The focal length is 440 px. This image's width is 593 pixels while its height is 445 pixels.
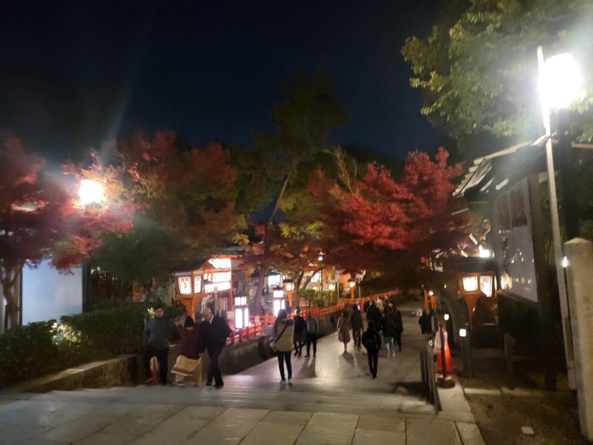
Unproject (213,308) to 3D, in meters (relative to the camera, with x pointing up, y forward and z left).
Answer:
(-4.51, 22.94, 4.35)

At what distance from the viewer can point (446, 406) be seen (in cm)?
626

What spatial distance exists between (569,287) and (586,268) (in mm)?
281

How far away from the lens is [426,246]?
37.4ft

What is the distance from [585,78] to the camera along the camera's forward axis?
7.04m

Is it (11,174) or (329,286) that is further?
(329,286)

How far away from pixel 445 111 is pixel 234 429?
7.66 metres

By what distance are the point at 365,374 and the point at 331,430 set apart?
24.4 feet

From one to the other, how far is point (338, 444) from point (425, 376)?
4.65m

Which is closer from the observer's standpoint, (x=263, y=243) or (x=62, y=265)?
(x=62, y=265)

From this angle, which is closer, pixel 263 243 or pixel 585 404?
pixel 585 404

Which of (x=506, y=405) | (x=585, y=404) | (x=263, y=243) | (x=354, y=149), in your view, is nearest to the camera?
(x=585, y=404)

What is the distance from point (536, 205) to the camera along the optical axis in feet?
26.4

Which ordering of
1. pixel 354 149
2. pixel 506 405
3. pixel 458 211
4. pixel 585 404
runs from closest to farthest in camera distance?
pixel 585 404 < pixel 506 405 < pixel 458 211 < pixel 354 149

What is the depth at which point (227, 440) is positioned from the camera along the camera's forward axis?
4758 mm

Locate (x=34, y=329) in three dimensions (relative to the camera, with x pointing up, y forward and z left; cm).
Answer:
(-208, 851, 508)

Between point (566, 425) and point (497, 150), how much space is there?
25.1 ft

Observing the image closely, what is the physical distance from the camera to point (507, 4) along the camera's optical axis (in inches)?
291

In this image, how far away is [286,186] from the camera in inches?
1105

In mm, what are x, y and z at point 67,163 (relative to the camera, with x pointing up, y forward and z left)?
(1821, 13461, 7024)

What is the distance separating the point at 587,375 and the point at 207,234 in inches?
547

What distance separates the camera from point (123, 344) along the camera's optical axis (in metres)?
11.0

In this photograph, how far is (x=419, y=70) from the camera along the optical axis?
981cm
